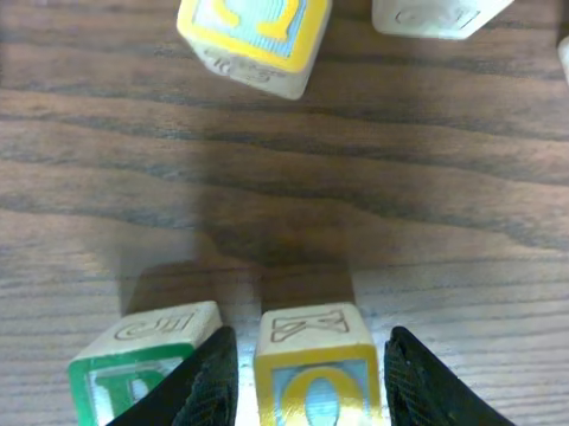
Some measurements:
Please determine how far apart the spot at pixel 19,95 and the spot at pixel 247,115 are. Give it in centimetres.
Around 6.6 centimeters

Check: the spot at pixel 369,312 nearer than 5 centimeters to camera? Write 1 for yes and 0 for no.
0

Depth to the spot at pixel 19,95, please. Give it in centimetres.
Around 11.5 centimeters

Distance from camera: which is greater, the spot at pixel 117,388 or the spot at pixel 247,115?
The spot at pixel 247,115

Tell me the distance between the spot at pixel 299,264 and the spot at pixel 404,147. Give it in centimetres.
Around 4.8 centimeters

